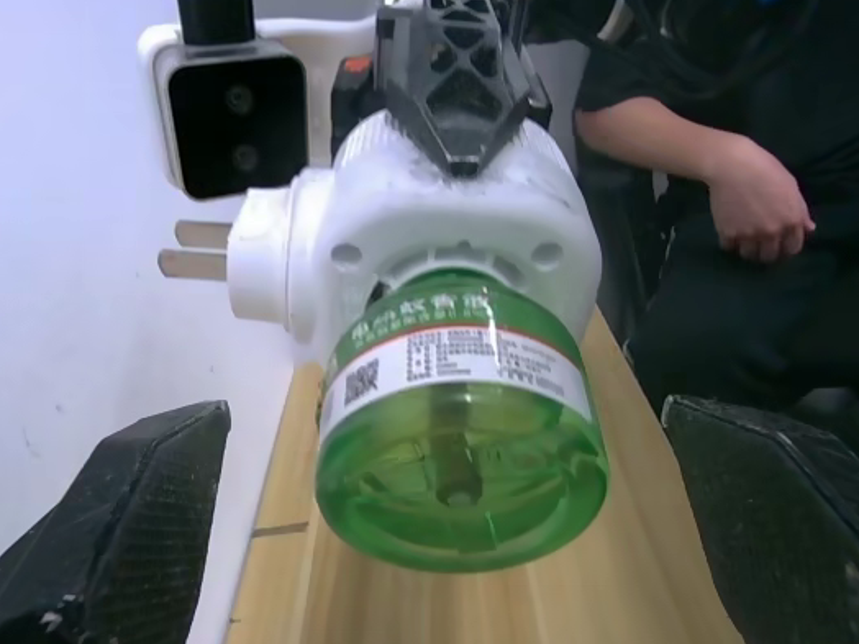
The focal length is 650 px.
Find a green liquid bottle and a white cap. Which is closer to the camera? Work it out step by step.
Green liquid bottle: at (461, 458), depth ≈ 9.8 cm
White cap: at (258, 248), depth ≈ 12.2 cm
Depths: 9.8 < 12.2
Closer to the camera: green liquid bottle
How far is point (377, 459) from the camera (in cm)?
9.7
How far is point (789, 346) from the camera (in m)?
0.868
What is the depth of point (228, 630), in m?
0.405
